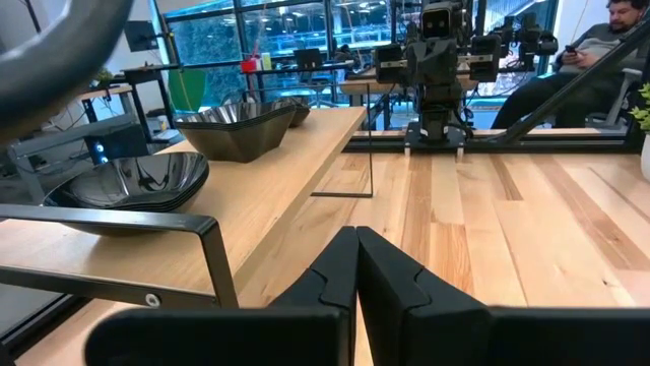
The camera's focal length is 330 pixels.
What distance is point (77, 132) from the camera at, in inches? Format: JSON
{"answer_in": 126.0}

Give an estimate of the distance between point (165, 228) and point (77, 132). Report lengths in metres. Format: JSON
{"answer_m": 3.925}

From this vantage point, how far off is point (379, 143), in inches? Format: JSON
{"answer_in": 29.3}

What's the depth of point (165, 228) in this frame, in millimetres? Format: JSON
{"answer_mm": 134}

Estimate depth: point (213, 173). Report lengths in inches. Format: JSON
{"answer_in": 11.0}

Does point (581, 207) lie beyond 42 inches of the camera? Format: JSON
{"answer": false}

